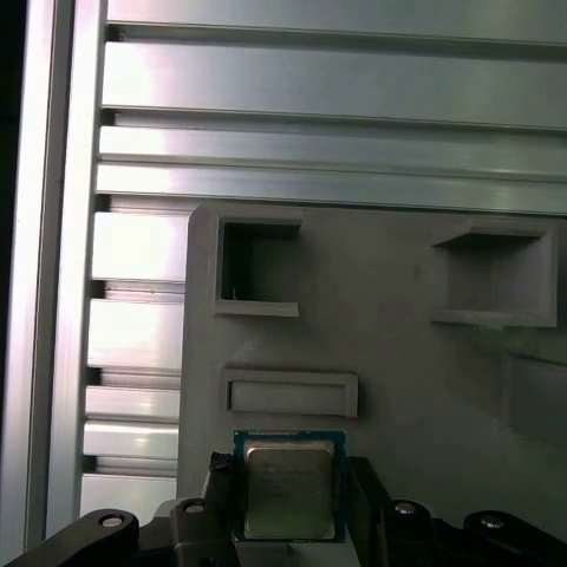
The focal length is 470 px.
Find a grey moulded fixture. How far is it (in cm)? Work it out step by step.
Pixel: (495, 266)
Endpoints: (435, 270), (557, 274)
Span in pixels = √((557 - 435)² + (274 - 270)²) = 122 px
True span ≈ 5.0 cm
Depth = focal length · true span / span in pixels = 470 · 5.0 / 122 = 19.3 cm
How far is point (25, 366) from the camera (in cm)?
21.2
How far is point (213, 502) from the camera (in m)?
0.12
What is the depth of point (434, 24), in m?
0.22
